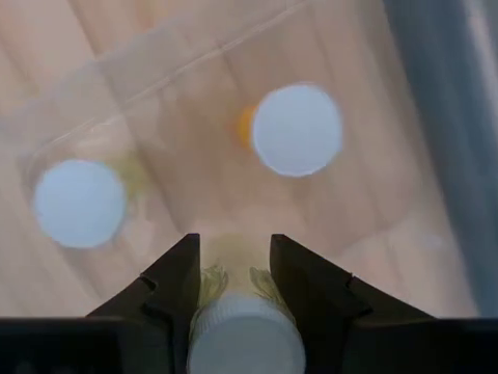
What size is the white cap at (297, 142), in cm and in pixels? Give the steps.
Real span ≈ 2.4 cm
Endpoints: (297, 84), (297, 176)
Span in the image = 176 − 84 = 92 px
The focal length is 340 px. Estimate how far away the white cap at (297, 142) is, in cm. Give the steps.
Depth = focal length × real span ÷ span in the image = 340 × 2.4 ÷ 92 = 8.9 cm
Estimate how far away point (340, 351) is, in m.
0.06
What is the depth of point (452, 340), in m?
0.04
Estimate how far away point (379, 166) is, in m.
0.16
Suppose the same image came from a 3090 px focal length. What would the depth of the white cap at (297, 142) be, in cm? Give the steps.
Depth = focal length × real span ÷ span in the image = 3090 × 2.4 ÷ 92 = 80.6 cm
